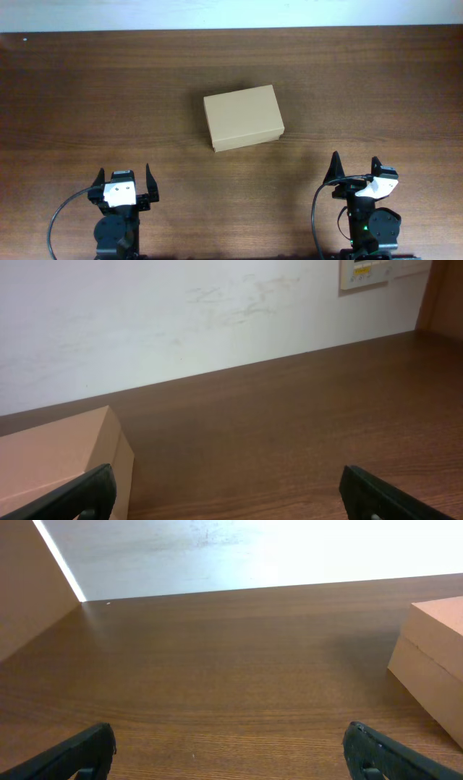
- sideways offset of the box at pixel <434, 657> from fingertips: 20.8 centimeters right.
